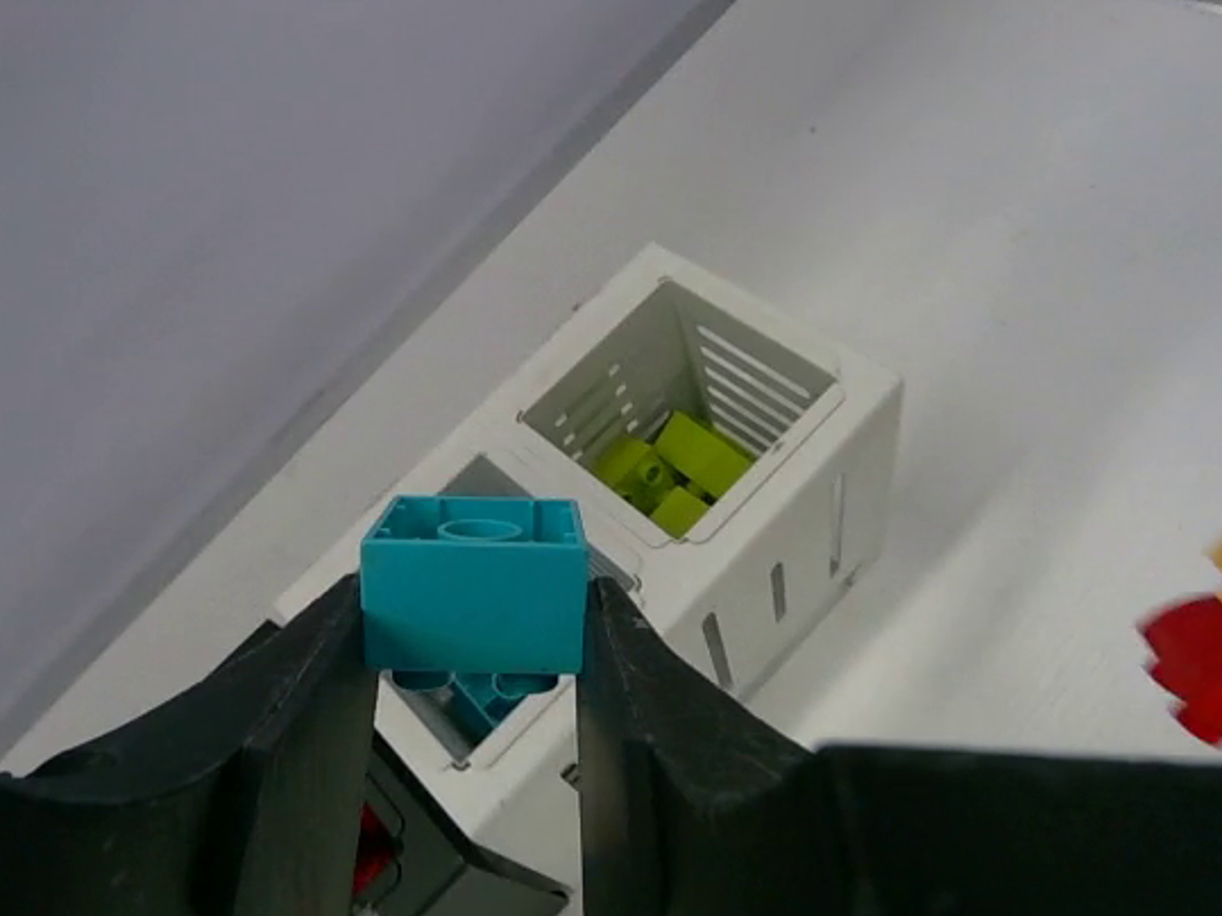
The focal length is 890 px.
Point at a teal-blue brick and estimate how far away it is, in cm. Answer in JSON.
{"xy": [472, 583], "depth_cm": 12.6}
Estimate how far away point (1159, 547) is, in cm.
34.4
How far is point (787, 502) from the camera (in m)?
0.260
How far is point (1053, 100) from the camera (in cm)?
46.1
